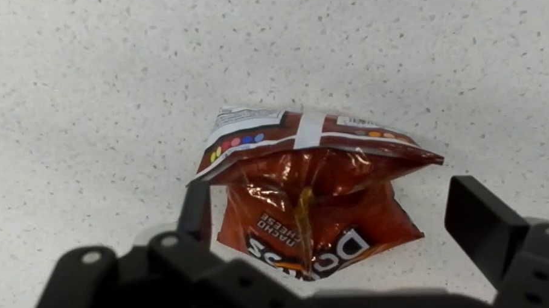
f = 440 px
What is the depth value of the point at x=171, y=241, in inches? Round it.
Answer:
4 in
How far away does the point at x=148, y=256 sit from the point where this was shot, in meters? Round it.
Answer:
0.11 m
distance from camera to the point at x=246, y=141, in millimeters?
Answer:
218 mm
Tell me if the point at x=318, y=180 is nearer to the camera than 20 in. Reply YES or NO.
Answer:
YES
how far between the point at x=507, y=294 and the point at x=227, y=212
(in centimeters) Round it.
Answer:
21 cm
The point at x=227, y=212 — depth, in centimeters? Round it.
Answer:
29 cm
